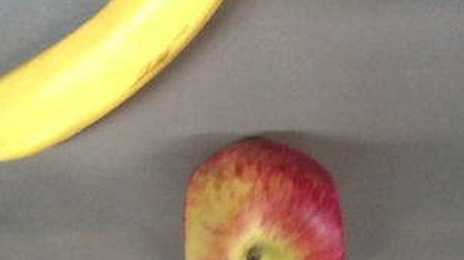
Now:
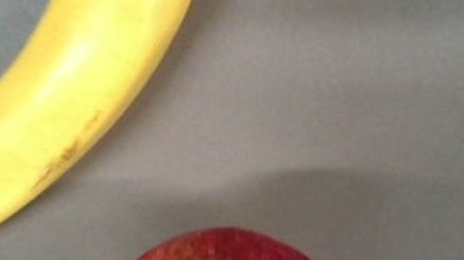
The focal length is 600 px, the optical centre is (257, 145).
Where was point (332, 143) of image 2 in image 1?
[359, 63]
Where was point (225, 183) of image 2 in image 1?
[274, 95]
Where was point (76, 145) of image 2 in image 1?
[167, 52]
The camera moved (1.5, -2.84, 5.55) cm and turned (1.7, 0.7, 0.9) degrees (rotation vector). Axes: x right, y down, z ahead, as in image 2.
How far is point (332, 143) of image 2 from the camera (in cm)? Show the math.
In image 1: (359, 63)
Lens distortion: small
Without the rotation = (359, 63) rotated by (-1.7, -0.7, -0.9) degrees = (350, 80)
Parallax in y = 80 - 143 = -63 px
Pixels from centre = 80 - 145 = -65 px
Depth = (focal length * move down - pixels from centre * move ahead) / parallax = (600 * (-2.84) - (-65) * 5.55) / (-63) = (-1704 - (-360.75)) / (-63) = -1343.25 / (-63) = 21.3 cm
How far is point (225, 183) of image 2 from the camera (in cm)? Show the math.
In image 1: (274, 95)
Lens distortion: small
Without the rotation = (274, 95) rotated by (-1.7, -0.7, -0.9) degrees = (266, 113)
Parallax in y = 113 - 183 = -70 px
Pixels from centre = 113 - 145 = -32 px
Depth = (focal length * move down - pixels from centre * move ahead) / parallax = (600 * (-2.84) - (-32) * 5.55) / (-70) = (-1704 - (-177.6)) / (-70) = -1526.4 / (-70) = 21.8 cm
